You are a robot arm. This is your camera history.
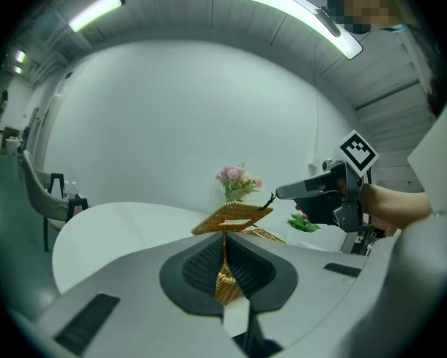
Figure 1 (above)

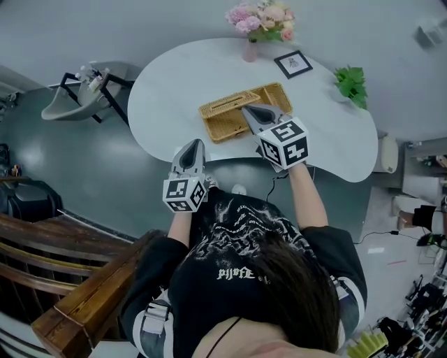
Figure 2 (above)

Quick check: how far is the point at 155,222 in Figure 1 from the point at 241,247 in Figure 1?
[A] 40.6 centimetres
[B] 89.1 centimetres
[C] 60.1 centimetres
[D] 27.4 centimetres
[A] 40.6 centimetres
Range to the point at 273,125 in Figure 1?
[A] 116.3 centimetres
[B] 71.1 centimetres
[B] 71.1 centimetres
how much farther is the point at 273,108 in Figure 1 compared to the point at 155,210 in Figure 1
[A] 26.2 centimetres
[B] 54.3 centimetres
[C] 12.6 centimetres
[A] 26.2 centimetres
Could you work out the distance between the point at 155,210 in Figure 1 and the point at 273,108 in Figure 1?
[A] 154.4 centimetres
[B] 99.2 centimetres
[B] 99.2 centimetres
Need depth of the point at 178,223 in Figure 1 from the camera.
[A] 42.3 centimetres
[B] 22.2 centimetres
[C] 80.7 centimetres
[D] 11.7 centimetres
[A] 42.3 centimetres
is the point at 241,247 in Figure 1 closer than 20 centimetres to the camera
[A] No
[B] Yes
[B] Yes
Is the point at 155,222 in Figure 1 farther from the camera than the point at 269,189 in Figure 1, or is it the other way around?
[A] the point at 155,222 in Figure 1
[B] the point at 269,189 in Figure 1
[B] the point at 269,189 in Figure 1
